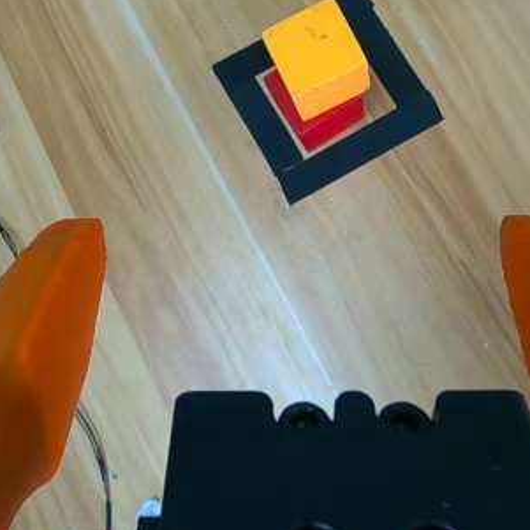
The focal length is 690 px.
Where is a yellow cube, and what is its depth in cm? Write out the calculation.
Pixel: (317, 55)
Edge pixels: (296, 14), (340, 102)
Size in the image = √((340 - 296)² + (102 - 14)²) = 98 px
Actual size ≈ 4.9 cm
Depth = focal length · actual size / size in the image = 690 · 4.9 / 98 = 34.5 cm
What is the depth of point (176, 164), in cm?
42.2
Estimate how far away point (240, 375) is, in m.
0.39
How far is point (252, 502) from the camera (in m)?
0.07
